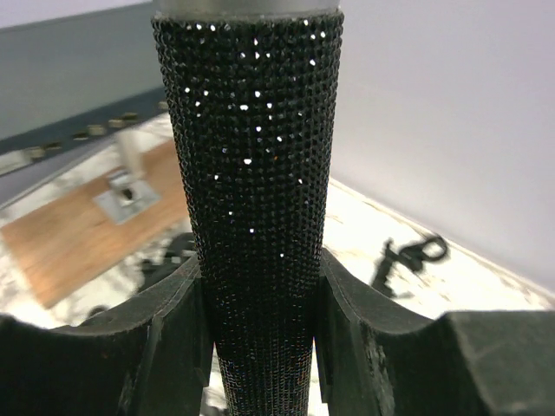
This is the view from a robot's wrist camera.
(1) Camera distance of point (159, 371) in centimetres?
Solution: The depth is 7.4 centimeters.
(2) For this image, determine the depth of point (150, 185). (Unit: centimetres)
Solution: It's about 72.6 centimeters away.
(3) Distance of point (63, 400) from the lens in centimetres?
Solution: Somewhere near 4.8 centimeters.
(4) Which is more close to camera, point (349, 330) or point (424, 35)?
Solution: Point (349, 330) is closer to the camera.
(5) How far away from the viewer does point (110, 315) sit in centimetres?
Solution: Maybe 7.8 centimeters.
